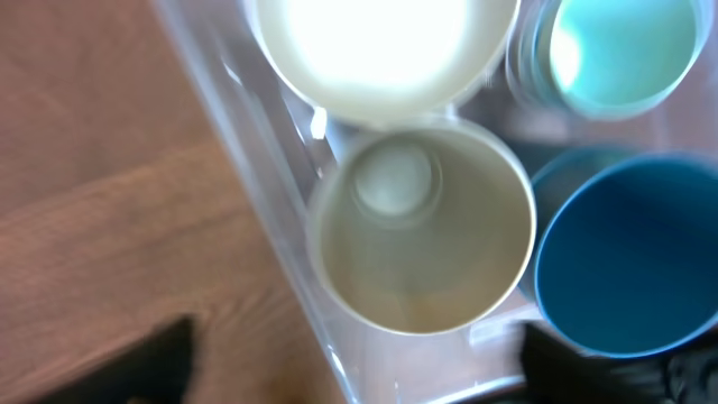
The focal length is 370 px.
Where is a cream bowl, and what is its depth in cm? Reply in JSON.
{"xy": [381, 56], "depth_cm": 28.7}
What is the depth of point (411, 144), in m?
0.325
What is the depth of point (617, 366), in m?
0.380
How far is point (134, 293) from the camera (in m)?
0.381
